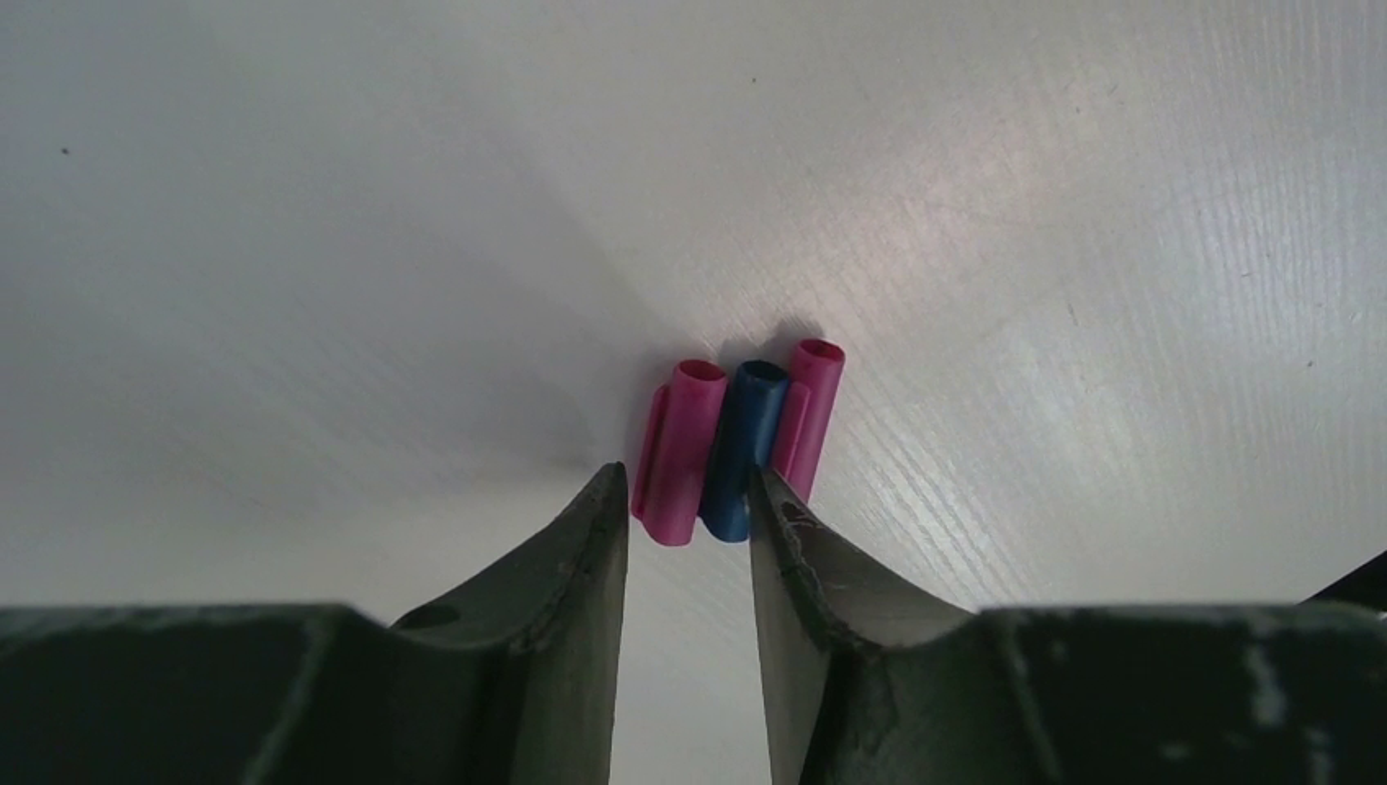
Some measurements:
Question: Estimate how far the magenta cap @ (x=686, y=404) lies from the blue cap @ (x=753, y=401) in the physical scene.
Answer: 0.6 inches

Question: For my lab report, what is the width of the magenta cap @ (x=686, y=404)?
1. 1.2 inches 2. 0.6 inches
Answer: 2. 0.6 inches

